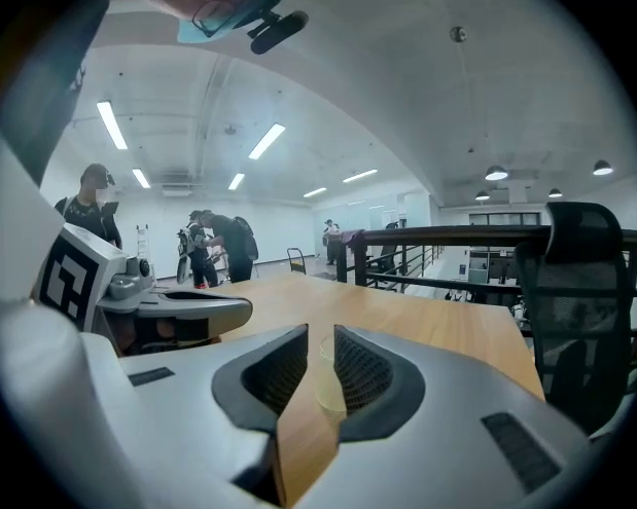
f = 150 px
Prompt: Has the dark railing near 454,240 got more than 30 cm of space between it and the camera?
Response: Yes.

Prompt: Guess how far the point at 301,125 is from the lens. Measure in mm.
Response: 2520 mm.

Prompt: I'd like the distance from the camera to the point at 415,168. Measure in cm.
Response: 203.4 cm.

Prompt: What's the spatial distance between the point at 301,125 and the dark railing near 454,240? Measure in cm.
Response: 334.1 cm.

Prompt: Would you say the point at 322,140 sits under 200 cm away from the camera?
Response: No.

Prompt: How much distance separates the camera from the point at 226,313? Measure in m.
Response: 0.115 m.

